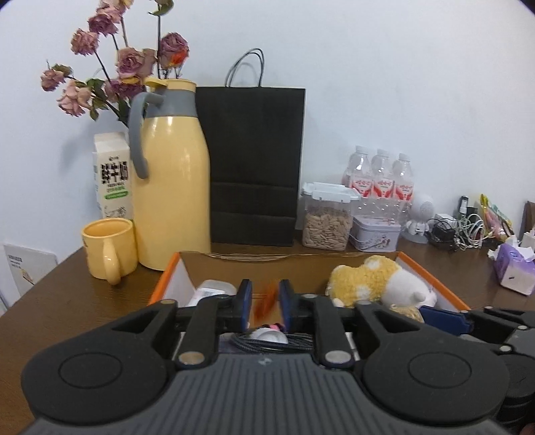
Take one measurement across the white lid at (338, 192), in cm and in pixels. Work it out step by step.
True size ≈ 11.9 cm
Opposite edges: (302, 189), (360, 195)
Size in pixels = √((360 − 302)² + (195 − 189)²) = 58 px
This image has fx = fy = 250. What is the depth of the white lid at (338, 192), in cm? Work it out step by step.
Distance from the camera = focal length × true size / size in pixels = 250 × 11.9 / 58 = 51.3 cm
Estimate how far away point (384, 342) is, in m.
0.063
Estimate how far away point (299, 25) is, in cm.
47.0
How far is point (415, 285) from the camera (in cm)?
23.5
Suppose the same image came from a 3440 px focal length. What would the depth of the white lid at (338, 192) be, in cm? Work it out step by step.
Distance from the camera = focal length × true size / size in pixels = 3440 × 11.9 / 58 = 705.8 cm
